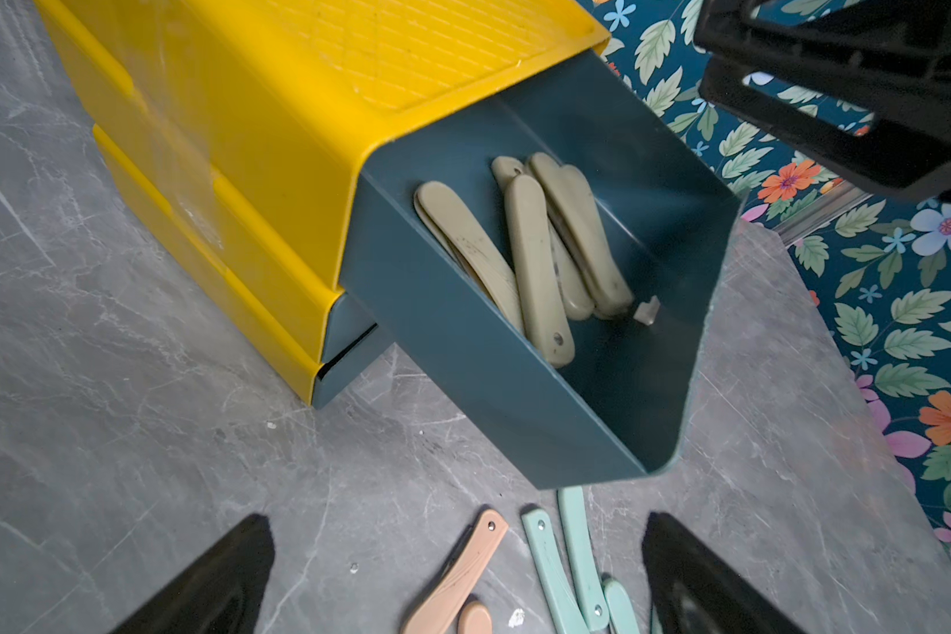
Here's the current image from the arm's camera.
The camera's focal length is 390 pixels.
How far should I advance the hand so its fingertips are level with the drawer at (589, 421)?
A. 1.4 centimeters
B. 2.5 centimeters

B. 2.5 centimeters

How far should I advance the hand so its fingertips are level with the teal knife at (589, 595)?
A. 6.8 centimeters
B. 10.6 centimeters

B. 10.6 centimeters

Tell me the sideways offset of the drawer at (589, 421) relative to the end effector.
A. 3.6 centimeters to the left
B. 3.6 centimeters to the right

B. 3.6 centimeters to the right

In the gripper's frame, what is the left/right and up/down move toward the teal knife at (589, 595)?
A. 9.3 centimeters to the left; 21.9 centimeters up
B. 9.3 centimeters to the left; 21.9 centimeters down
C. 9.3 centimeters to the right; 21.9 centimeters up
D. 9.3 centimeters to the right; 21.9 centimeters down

D. 9.3 centimeters to the right; 21.9 centimeters down

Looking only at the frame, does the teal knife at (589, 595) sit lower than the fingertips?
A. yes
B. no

A. yes

